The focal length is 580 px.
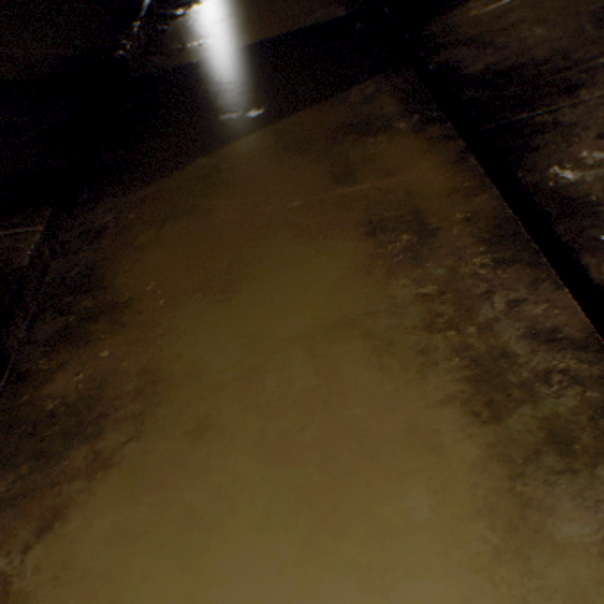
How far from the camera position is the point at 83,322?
1.89 metres

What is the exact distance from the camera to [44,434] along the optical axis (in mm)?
1516

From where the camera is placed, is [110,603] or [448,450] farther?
[448,450]

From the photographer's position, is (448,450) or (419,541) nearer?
(419,541)

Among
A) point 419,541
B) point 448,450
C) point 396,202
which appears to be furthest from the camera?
point 396,202

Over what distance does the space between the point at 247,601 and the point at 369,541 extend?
26 cm

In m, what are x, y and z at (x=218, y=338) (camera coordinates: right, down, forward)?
(-0.25, 0.11, 1.69)

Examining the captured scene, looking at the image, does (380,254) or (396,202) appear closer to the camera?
(380,254)

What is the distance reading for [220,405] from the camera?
1.48 m

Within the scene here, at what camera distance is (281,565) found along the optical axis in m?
1.10

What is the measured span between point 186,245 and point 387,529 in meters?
1.36

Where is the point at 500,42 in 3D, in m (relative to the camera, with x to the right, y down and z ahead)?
(0.88, -1.14, 2.70)

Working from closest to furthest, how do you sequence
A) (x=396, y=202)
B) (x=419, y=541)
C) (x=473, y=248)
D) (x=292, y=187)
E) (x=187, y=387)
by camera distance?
(x=419, y=541) → (x=187, y=387) → (x=473, y=248) → (x=396, y=202) → (x=292, y=187)

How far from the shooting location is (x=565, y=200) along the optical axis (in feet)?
5.48

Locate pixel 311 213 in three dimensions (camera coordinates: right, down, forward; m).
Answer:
(0.03, -0.32, 2.15)

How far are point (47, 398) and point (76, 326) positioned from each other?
1.04ft

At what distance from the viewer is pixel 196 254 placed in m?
2.08

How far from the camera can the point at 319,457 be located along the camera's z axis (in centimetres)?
129

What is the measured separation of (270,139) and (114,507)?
192cm

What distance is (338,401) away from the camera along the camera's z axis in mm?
1410

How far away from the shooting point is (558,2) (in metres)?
2.80

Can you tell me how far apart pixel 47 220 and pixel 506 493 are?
6.36 ft

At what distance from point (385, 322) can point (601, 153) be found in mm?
865
